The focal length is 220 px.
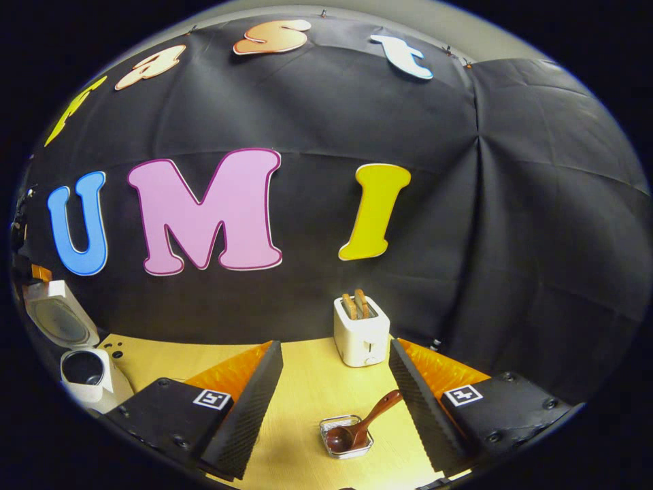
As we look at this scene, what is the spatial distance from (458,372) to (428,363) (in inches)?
0.80

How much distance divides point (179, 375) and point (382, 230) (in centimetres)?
77.6

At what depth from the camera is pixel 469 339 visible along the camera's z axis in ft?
1.830

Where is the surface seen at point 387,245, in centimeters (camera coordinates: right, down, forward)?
(18.1, 0.0, 63.4)

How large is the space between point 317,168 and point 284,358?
606 millimetres

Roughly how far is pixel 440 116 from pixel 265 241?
633 millimetres

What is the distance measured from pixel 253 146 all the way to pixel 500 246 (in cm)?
71.7

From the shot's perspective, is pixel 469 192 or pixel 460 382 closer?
pixel 460 382

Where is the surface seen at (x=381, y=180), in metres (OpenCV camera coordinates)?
(0.139, -0.184, 0.519)

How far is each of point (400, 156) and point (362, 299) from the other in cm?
45.0

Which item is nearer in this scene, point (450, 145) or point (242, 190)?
point (242, 190)

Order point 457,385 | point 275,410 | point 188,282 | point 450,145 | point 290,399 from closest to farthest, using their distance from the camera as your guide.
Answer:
point 457,385 → point 275,410 → point 290,399 → point 188,282 → point 450,145

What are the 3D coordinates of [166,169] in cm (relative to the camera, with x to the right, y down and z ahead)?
(-34.1, -18.6, 35.2)

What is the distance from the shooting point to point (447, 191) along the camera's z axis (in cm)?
58.0

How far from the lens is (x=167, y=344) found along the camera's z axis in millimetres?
548

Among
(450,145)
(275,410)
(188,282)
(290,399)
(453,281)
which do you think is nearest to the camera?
(275,410)

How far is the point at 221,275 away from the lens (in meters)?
0.494

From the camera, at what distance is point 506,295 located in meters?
0.467

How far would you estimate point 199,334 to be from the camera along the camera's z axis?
0.553m

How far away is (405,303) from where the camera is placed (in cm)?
69.1

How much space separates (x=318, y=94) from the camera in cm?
38.7

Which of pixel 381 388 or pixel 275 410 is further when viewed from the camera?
pixel 381 388

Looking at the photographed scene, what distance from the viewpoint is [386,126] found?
46.0 cm
